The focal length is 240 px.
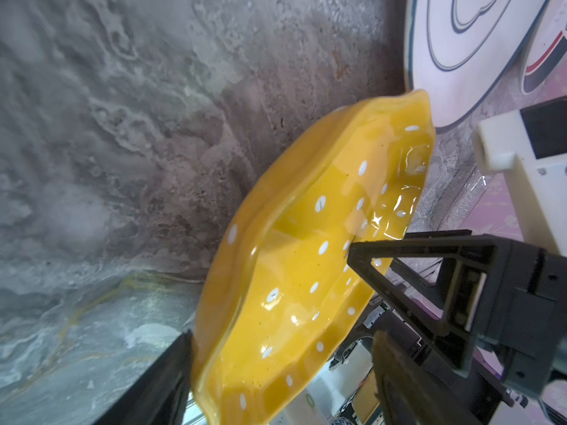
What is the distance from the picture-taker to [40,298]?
82 millimetres

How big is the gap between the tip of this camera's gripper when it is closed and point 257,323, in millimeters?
52

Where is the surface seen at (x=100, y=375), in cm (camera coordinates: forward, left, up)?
(11.4, 8.6, -7.2)

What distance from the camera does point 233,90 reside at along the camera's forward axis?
87 millimetres

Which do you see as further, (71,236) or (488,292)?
(488,292)

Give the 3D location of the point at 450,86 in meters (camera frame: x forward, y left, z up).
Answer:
(0.167, -0.118, 0.083)

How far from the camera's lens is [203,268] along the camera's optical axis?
4.73 inches

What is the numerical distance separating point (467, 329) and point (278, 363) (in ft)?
0.399

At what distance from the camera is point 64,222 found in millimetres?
75

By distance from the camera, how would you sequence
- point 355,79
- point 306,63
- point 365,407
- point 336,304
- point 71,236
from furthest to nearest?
1. point 365,407
2. point 336,304
3. point 355,79
4. point 306,63
5. point 71,236

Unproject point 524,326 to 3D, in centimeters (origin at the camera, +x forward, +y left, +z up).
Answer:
(11.1, -11.2, -4.9)

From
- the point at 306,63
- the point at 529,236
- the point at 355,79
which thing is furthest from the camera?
the point at 529,236

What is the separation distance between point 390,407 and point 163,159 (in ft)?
0.366

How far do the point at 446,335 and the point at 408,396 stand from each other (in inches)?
2.91

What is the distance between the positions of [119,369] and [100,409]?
0.087 feet

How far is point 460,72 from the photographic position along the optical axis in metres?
0.167

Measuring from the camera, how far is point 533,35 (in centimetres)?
18.7

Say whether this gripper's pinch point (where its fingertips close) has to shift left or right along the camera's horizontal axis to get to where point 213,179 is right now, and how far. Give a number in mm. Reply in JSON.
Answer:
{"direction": "left", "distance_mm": 29}

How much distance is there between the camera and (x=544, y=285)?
10.9 centimetres

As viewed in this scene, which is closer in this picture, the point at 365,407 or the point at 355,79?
the point at 355,79

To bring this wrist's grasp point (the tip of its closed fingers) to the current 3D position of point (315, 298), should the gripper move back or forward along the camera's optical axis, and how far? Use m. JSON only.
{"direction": "forward", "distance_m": 0.082}

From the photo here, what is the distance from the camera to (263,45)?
0.279 feet

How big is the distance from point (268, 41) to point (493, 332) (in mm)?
154

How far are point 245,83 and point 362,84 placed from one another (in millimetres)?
69

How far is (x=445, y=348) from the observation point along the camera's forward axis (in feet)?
0.409

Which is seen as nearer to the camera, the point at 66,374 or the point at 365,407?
the point at 66,374

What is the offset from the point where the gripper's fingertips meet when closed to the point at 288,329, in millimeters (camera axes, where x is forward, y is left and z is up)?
(76, -4, -28)
